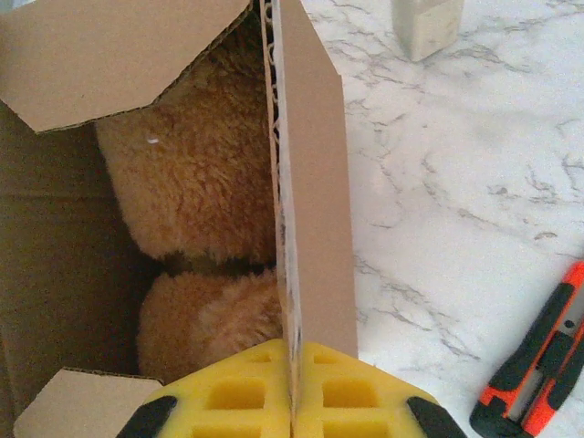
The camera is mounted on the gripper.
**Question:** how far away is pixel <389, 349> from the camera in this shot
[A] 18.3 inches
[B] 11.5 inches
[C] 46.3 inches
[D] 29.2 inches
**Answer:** B

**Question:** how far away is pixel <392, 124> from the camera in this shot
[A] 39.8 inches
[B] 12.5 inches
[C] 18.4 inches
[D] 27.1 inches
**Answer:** B

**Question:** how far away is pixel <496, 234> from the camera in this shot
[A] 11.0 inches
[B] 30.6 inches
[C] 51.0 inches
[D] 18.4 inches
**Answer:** A

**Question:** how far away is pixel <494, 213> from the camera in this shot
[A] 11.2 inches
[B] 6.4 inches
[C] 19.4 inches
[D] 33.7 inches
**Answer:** A

